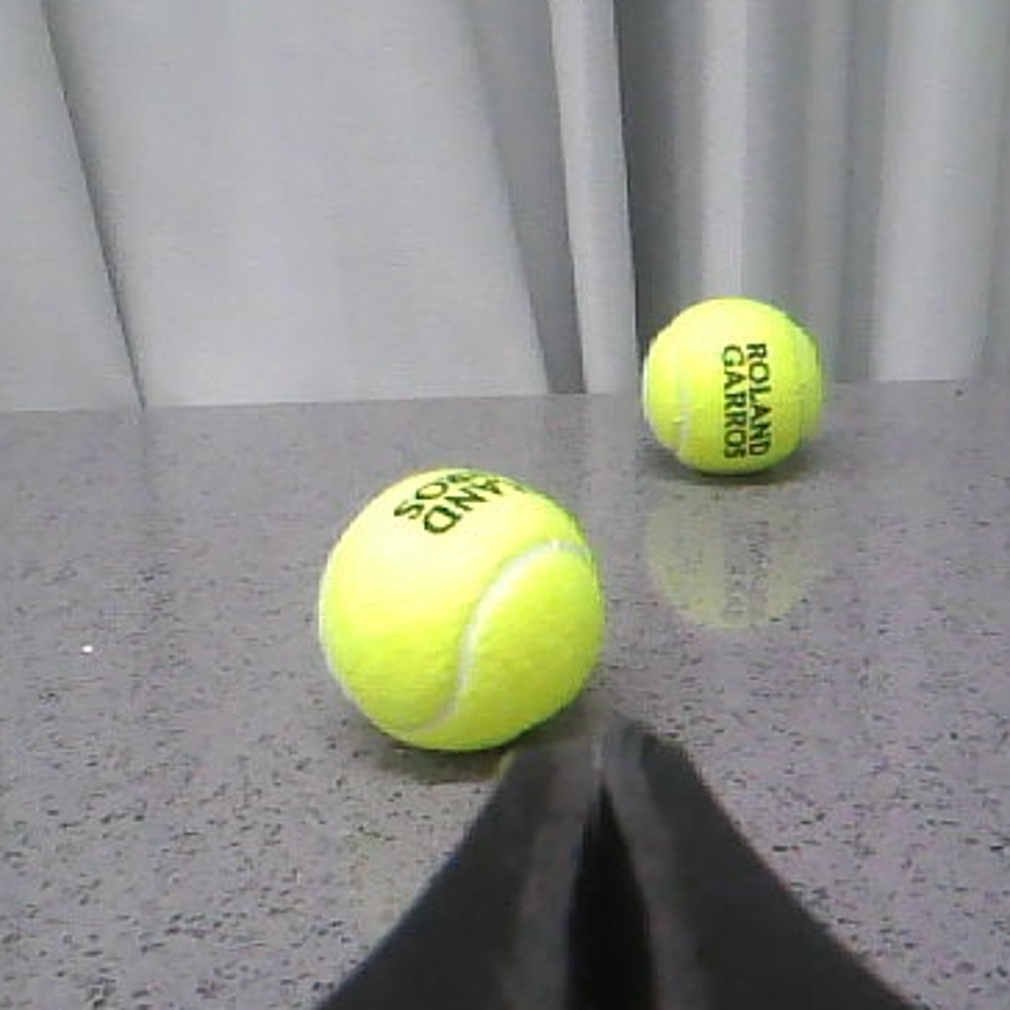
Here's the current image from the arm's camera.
Can the hand, opened 0.1m, get around the tennis ball? Answer yes or no.

yes

Where along the depth axis is the tennis ball, counting from the camera, in meters? Leave out the unit.

0.298

